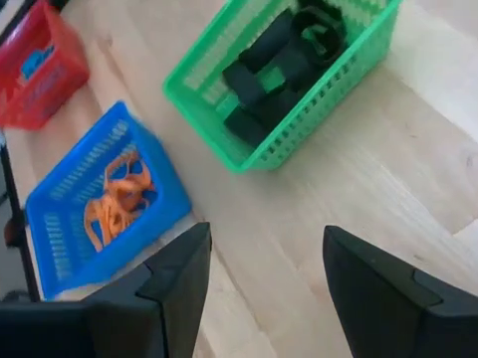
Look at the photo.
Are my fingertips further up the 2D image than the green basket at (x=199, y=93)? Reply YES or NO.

NO

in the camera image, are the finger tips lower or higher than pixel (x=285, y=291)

higher

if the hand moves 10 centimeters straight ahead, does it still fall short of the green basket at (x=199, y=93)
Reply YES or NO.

YES

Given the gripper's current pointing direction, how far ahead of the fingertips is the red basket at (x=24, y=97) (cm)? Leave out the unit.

30.6

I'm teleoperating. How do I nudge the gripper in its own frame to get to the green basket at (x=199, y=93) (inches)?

left by 1.7, up by 1.1, forward by 7.4

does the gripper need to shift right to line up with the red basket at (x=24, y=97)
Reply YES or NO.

NO

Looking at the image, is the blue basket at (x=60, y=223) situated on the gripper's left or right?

left

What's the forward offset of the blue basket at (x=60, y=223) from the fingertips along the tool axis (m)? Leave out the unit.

0.197

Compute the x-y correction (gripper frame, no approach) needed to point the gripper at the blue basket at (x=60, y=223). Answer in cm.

left by 19.4, down by 10.1

